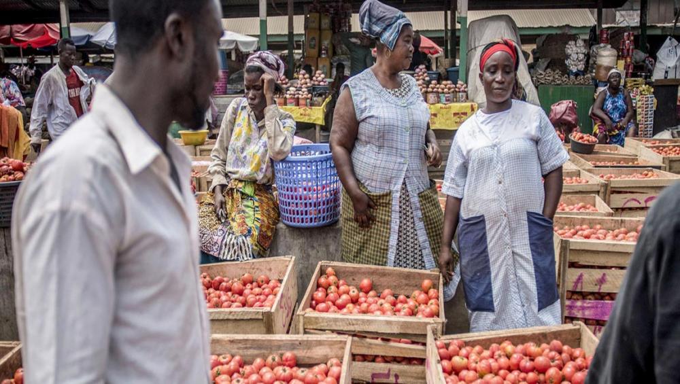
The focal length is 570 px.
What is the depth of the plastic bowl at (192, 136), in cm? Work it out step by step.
Edges: (180, 137), (207, 137)
Physical size ≈ 36.4 cm
Size in the image = 207 - 180 = 27 px
Distance = focal length · physical size / size in the image = 570 · 36.4 / 27 = 768.4 cm
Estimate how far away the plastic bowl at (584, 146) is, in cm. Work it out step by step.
Edges: (570, 145), (594, 149)
Physical size ≈ 29.8 cm
Size in the image = √((594 - 570)² + (149 - 145)²) = 24 px
Distance = focal length · physical size / size in the image = 570 · 29.8 / 24 = 707.8 cm
